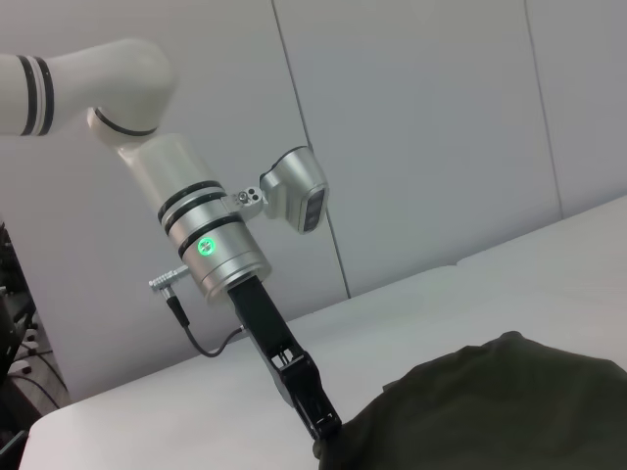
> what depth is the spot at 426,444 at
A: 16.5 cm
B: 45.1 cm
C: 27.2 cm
B: 45.1 cm
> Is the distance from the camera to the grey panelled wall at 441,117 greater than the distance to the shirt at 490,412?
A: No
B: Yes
B: Yes
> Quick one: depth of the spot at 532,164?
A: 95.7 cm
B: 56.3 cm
A: 95.7 cm
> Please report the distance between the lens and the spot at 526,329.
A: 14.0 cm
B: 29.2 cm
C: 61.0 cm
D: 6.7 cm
C: 61.0 cm
